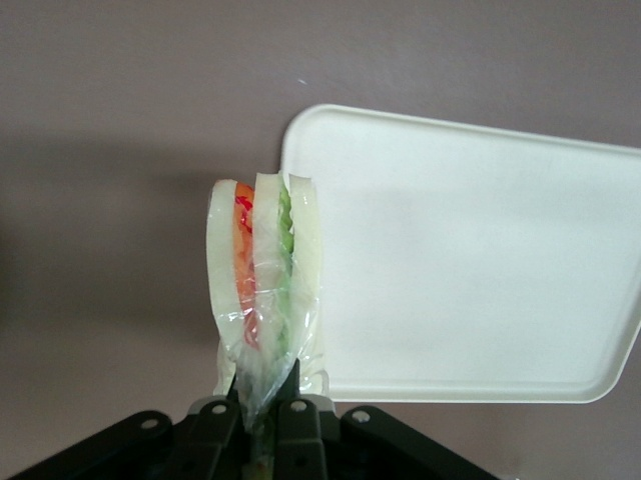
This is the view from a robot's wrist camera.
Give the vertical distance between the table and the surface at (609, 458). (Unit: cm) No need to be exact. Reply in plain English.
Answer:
It's 0 cm up.
